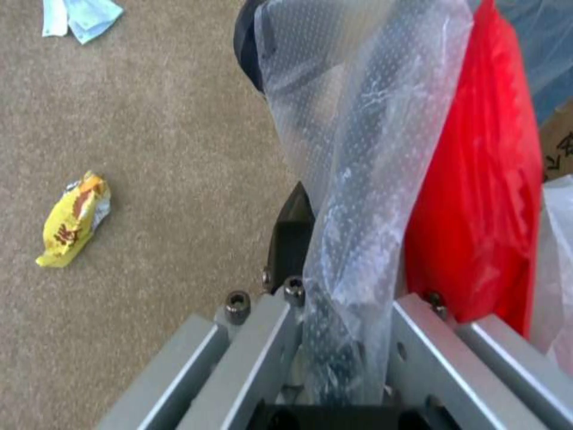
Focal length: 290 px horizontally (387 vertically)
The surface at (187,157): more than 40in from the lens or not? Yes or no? No
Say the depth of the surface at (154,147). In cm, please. It's about 42.5cm away.
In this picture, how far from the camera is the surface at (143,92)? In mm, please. That's 454mm.
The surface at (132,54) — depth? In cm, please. About 47.6cm.
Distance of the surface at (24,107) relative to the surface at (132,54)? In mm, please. roughly 163mm
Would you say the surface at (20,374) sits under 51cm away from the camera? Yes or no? Yes
